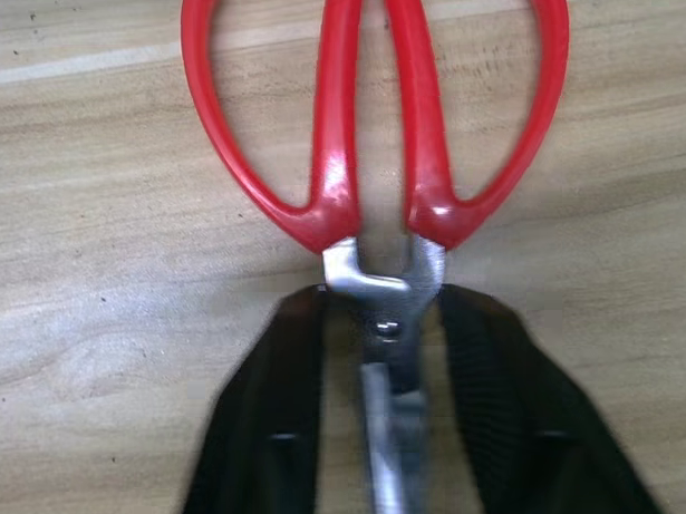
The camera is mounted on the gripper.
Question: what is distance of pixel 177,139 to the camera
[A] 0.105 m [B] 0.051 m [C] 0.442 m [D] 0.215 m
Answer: A

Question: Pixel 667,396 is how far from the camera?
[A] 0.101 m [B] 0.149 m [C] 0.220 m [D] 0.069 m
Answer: A

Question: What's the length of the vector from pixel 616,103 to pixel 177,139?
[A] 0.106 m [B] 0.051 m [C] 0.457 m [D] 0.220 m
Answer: A

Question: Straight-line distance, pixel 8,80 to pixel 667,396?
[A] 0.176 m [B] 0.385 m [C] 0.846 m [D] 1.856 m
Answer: A

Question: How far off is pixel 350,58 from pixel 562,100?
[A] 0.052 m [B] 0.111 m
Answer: A

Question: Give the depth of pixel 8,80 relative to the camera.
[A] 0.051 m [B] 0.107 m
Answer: B

